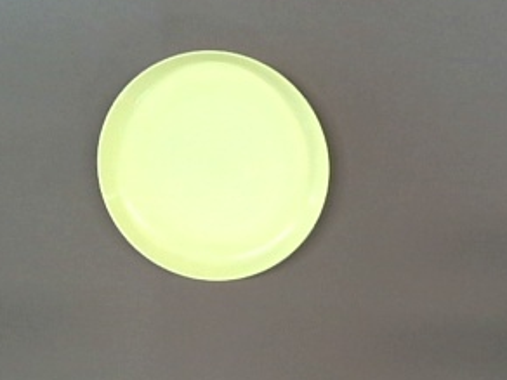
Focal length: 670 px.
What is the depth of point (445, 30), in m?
0.519
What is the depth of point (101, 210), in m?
0.566
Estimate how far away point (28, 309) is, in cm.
59.3
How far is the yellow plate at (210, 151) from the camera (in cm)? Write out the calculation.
Real size ≈ 18.6 cm
Opposite edges: (98, 165), (329, 165)
Size in the image = 329 − 98 = 231 px
Depth = focal length × real size ÷ size in the image = 670 × 18.6 ÷ 231 = 53.9 cm
